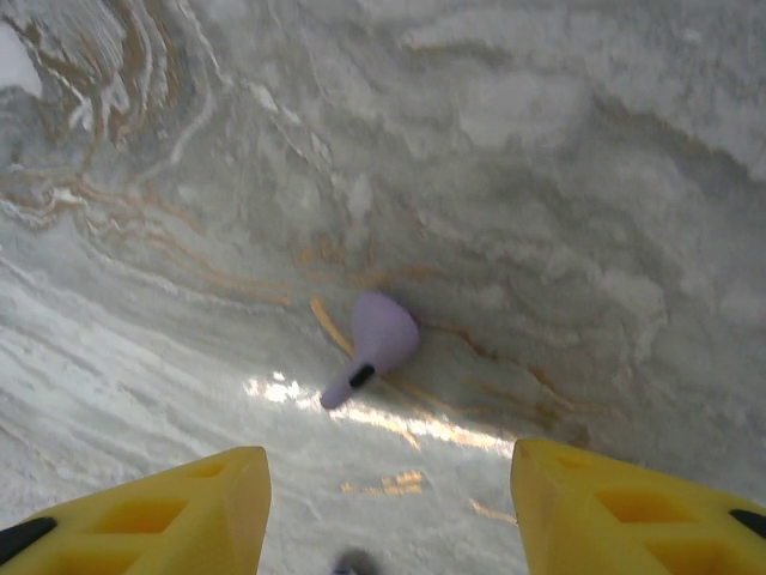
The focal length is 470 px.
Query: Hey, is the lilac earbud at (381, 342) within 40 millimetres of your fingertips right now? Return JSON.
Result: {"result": true}
